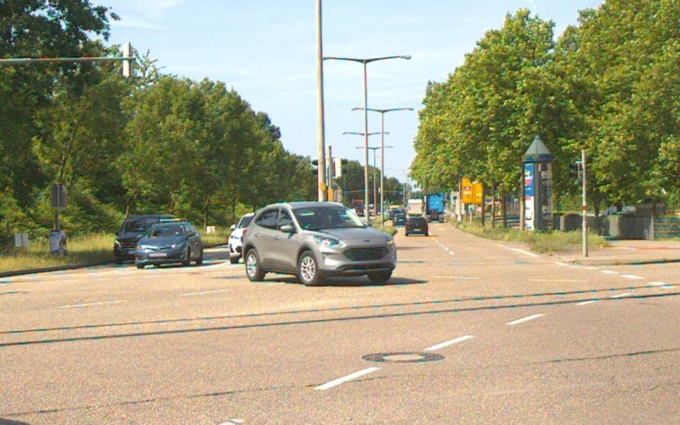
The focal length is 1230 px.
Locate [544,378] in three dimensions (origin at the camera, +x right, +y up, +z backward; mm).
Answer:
(1843, -1423, -11101)

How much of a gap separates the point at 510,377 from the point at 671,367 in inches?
66.7

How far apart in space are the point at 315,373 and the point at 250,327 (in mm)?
4999

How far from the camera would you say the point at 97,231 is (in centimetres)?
7284

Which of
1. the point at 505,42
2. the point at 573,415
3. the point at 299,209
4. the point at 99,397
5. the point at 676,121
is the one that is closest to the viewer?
the point at 573,415

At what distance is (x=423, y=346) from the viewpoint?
1371 centimetres

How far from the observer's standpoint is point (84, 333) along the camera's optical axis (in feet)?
52.7

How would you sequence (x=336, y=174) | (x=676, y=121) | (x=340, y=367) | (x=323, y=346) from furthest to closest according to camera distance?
(x=676, y=121)
(x=336, y=174)
(x=323, y=346)
(x=340, y=367)

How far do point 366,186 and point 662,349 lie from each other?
188ft

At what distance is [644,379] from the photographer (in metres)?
10.9

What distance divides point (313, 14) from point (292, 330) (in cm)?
1988

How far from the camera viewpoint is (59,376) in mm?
11818

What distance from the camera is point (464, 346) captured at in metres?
13.6

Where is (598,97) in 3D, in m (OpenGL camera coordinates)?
(15.76, 6.66, -74.97)

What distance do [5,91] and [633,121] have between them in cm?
3820

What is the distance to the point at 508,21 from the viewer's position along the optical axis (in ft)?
245

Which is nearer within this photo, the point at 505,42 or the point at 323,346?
the point at 323,346

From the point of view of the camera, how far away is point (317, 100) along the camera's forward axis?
113ft

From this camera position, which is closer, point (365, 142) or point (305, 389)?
point (305, 389)

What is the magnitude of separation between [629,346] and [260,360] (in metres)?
4.02

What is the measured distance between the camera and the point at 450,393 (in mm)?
10313

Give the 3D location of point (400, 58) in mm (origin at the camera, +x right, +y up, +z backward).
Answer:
(3430, 8375, -70106)

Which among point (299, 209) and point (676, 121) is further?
point (676, 121)
